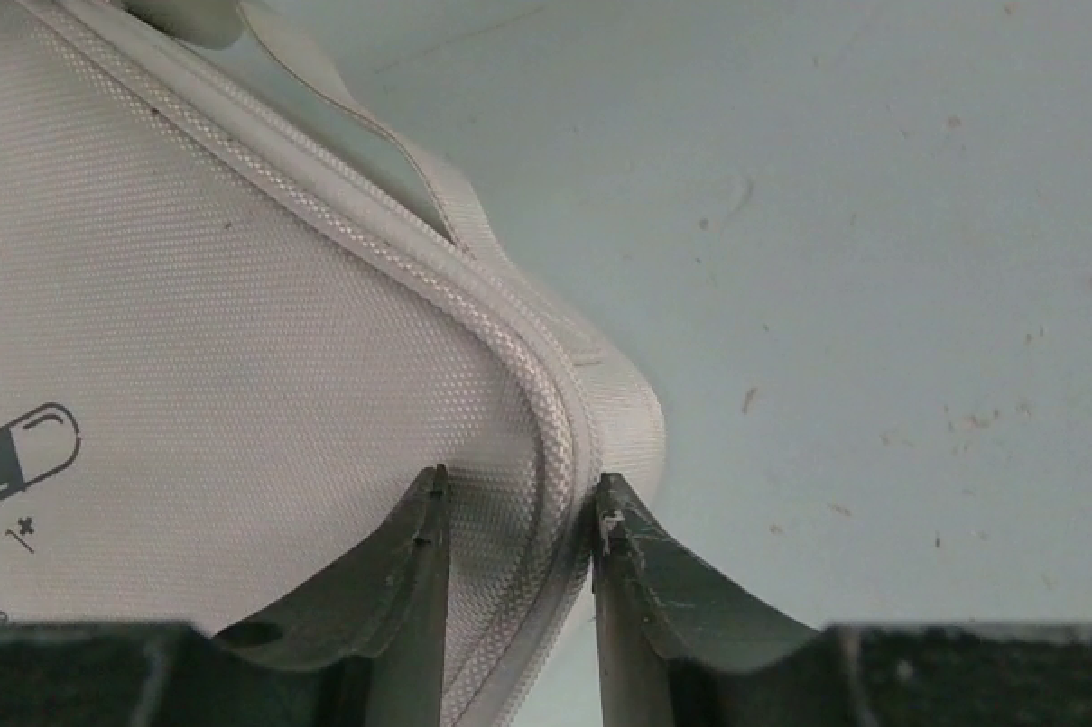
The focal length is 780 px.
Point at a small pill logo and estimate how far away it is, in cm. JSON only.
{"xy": [29, 446], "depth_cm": 17.9}
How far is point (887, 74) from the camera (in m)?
0.194
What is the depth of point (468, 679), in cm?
14.5
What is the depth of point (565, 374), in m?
0.139
